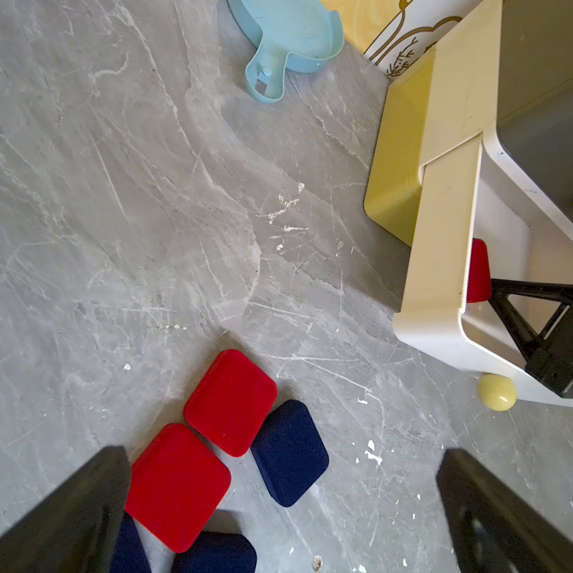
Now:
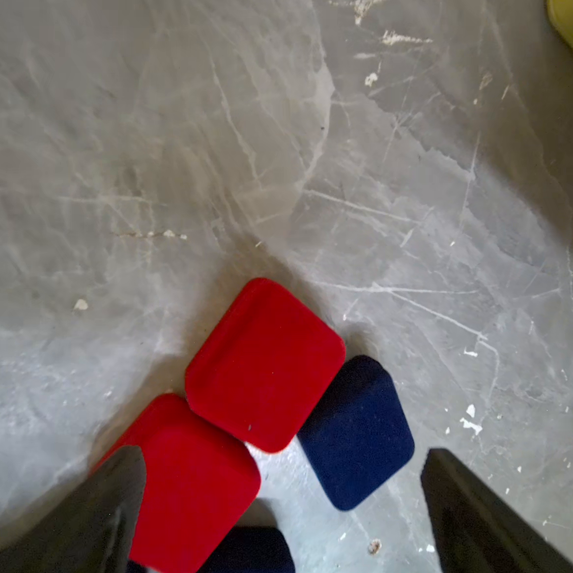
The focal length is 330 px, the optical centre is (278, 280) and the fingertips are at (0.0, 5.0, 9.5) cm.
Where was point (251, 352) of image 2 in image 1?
[223, 387]
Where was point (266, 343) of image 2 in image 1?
[231, 382]
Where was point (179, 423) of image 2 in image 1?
[178, 438]
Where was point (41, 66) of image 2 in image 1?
[122, 248]
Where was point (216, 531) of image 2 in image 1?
[203, 514]
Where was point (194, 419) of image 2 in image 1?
[188, 434]
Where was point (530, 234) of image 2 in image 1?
[384, 324]
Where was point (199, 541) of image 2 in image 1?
[191, 521]
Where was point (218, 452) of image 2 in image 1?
[203, 457]
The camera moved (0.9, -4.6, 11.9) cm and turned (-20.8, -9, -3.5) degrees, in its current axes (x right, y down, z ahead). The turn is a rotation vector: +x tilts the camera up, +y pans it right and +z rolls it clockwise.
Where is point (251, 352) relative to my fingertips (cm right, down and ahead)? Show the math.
In image 1: (223, 387)
Lens distortion: small, but non-square pixels can throw off triangulation
Depth ~ 13.5 cm
Right of the camera = (x - centre x) * depth / focal length = (251 - 278) * 13.5 / 330 = -1.1 cm
Down from the camera = (y - centre y) * depth / focal length = (352 - 280) * 13.5 / 330 = 2.9 cm
Offset = (right, down, depth) - fingertips = (-1.1, 2.9, 13.5) - (0.0, 5.0, 9.5) = (-1.1, -2.1, 4.0) cm
Is that point where the fingertips would close? no
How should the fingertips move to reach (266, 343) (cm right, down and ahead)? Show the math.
In image 1: (231, 382)
Lens distortion: small, but non-square pixels can throw off triangulation
Depth ~ 13.7 cm
Right of the camera = (x - centre x) * depth / focal length = (266 - 278) * 13.7 / 330 = -0.5 cm
Down from the camera = (y - centre y) * depth / focal length = (343 - 280) * 13.7 / 330 = 2.6 cm
Offset = (right, down, depth) - fingertips = (-0.5, 2.6, 13.7) - (0.0, 5.0, 9.5) = (-0.5, -2.4, 4.2) cm
Is that point where the fingertips would close? no
